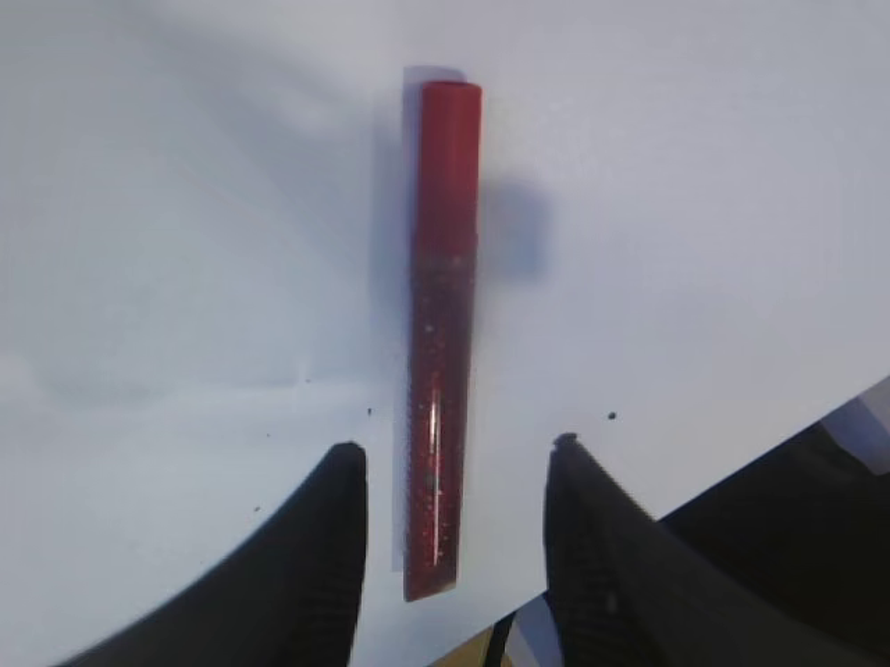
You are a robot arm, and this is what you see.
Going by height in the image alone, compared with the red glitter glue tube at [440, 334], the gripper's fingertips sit lower.
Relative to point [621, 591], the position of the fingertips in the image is higher.
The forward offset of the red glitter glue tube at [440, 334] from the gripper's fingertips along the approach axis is 3 cm.
